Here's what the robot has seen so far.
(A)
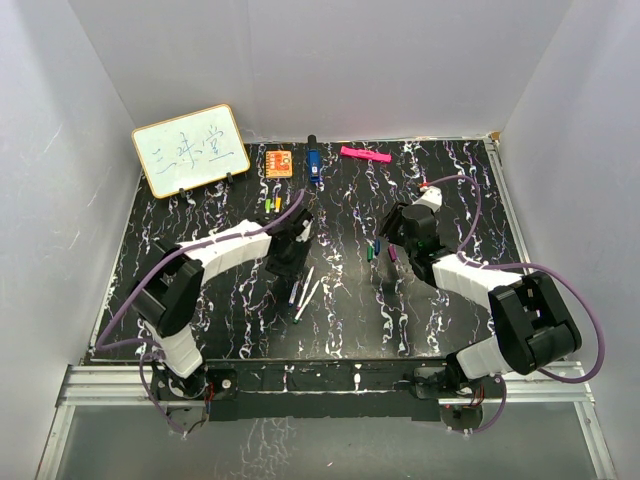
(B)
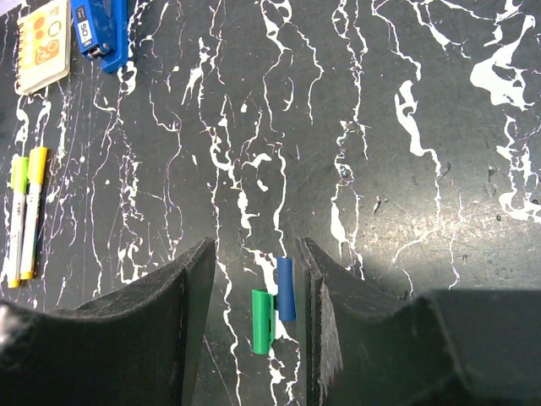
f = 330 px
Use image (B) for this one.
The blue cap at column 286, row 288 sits twenty-two centimetres from the camera.
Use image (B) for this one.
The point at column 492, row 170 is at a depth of nineteen centimetres.
